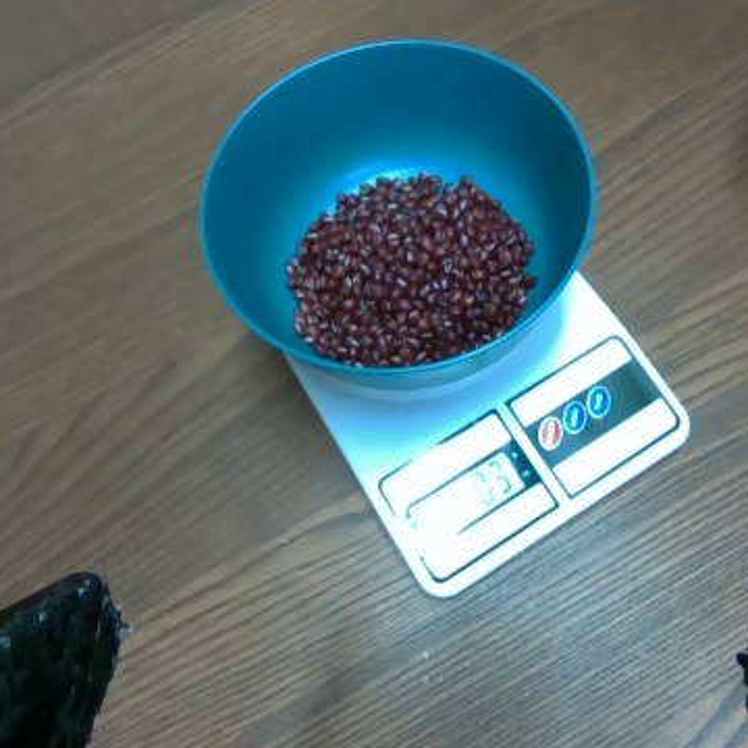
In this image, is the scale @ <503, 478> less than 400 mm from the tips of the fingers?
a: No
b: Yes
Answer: b
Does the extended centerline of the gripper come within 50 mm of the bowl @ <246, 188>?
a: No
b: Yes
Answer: a
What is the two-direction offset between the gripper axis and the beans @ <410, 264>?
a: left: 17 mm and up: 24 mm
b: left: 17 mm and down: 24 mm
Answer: b
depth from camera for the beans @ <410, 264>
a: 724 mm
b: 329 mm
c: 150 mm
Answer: b
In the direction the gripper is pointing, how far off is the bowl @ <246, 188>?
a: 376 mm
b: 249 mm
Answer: b
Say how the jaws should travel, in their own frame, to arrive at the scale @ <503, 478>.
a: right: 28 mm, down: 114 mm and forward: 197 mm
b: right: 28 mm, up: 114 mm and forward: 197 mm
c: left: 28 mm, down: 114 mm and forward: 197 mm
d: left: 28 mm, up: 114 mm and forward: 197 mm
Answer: a
